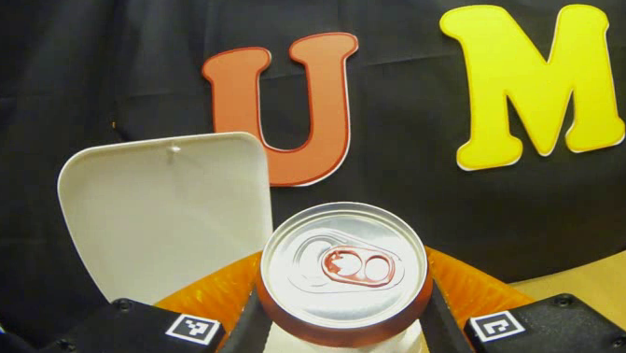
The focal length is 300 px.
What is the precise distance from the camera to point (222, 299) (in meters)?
0.108

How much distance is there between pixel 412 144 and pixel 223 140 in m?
0.317

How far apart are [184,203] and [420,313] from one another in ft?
0.594

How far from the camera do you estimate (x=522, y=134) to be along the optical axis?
1.268ft

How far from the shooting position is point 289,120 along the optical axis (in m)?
0.501

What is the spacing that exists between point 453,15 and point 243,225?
464 millimetres

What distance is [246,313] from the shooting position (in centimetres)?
10.0

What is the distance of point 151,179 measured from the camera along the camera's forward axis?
0.620 ft

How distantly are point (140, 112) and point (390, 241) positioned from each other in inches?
25.24

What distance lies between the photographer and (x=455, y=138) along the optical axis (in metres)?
0.425

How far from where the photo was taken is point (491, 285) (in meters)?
0.098

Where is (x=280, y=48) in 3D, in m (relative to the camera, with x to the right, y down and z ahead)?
(-0.064, -0.257, 0.486)

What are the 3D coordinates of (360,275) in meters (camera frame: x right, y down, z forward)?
(0.018, 0.046, 0.114)

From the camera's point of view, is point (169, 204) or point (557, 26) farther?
point (557, 26)

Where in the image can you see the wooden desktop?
(623,286)

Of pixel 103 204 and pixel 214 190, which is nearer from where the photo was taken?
pixel 103 204

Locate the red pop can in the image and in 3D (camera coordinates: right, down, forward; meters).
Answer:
[344,267], at (0.012, 0.043, 0.117)

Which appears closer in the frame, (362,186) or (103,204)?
(103,204)

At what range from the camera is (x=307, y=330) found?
105mm
